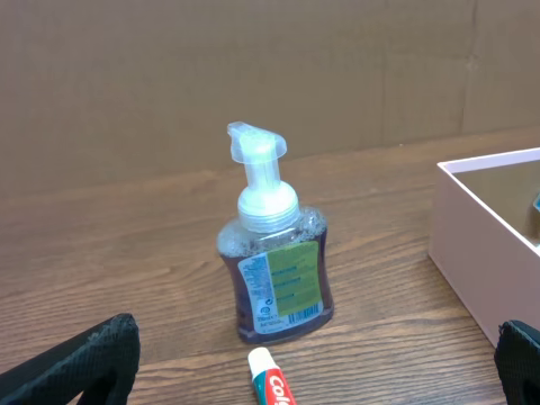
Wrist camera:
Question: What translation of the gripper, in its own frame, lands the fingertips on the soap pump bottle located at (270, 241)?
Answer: In the gripper frame, the offset from the fingertips to the soap pump bottle located at (270, 241) is 3.4cm to the left, 6.2cm down and 14.4cm forward.

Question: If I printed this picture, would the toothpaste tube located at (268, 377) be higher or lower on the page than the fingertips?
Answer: The toothpaste tube located at (268, 377) is lower in the picture.

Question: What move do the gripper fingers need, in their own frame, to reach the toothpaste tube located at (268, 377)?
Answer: 3.5cm to the left, 14.3cm down and 10.0cm forward to reach the toothpaste tube located at (268, 377).

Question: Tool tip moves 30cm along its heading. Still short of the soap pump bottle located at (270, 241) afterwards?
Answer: no

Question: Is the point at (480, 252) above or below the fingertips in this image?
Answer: The point at (480, 252) appears above the fingertips in the image.

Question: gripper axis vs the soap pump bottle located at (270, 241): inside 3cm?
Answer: no

